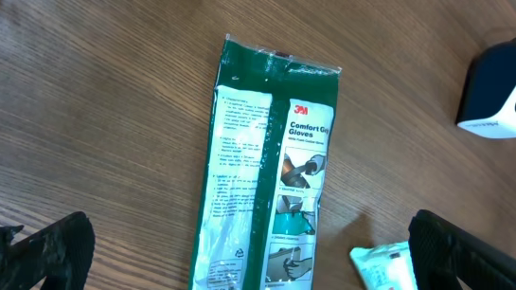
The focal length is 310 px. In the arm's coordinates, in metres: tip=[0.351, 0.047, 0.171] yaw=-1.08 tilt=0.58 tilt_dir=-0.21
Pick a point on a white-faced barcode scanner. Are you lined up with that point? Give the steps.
White-faced barcode scanner: pixel (508, 99)
Where the gripper would land: (167, 154)
Offset right in the picture ~ 0.379 m
Offset up in the picture ~ 0.055 m
Picture right, in the arm's axes = (cos(yaw), sin(yaw)) = (cos(-1.08), sin(-1.08)) = (0.471, -0.882)
Picture up, in the arm's axes = (-sin(yaw), cos(yaw)) = (0.882, 0.471)
Move = offset right * picture right + offset up * picture up = 0.379 * (0.471, -0.882) + 0.055 * (0.882, 0.471) = (0.227, -0.308) m
Goal = tip + move = (0.351, 0.047) + (0.227, -0.308) = (0.578, -0.261) m
Distance to move = sqrt(0.227**2 + (-0.308)**2) = 0.383 m
Lined up (within 0.02 m)? 0.383 >= 0.02, so no
